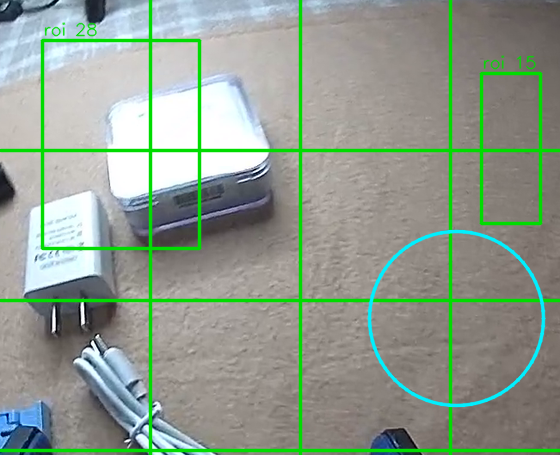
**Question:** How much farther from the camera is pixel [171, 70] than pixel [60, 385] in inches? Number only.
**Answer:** 4.6

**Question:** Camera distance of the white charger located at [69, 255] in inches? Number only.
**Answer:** 8.1

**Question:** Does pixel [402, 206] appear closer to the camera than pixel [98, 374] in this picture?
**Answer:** no

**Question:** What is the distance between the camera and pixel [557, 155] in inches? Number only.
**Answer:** 10.1

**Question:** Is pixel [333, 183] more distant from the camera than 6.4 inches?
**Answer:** yes

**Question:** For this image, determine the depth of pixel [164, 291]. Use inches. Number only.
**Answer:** 8.6

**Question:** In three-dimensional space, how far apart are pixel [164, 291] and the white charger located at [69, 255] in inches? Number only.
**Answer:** 1.7

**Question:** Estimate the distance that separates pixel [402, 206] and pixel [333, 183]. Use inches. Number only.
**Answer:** 1.3

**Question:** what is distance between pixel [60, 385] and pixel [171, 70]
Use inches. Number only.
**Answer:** 7.9

